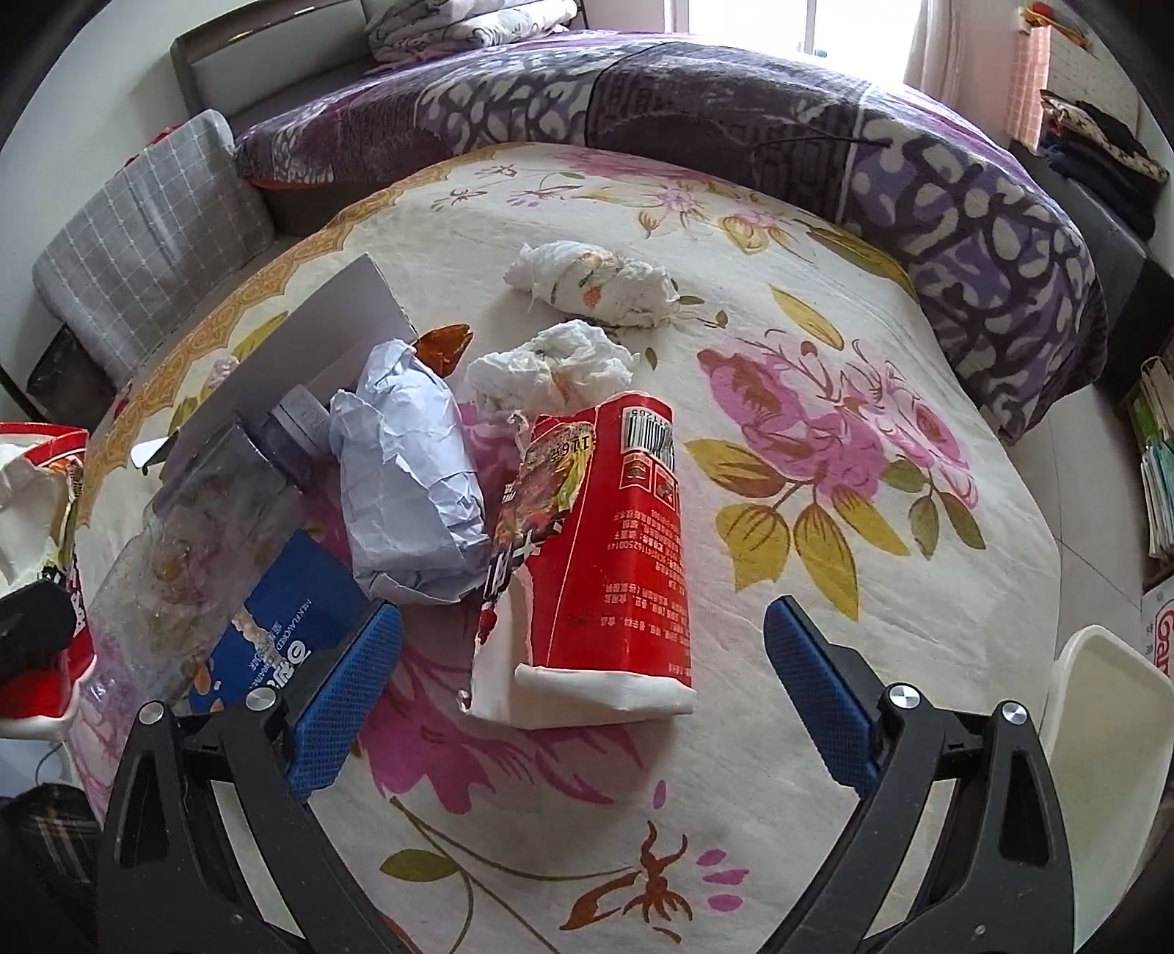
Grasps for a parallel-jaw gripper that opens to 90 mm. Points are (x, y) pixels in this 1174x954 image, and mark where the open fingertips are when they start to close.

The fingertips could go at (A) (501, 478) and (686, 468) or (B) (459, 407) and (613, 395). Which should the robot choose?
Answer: A

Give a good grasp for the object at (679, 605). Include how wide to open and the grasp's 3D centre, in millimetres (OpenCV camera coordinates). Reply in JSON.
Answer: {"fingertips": [[476, 514], [703, 485]], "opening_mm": 76, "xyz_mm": [1, 6, 149]}

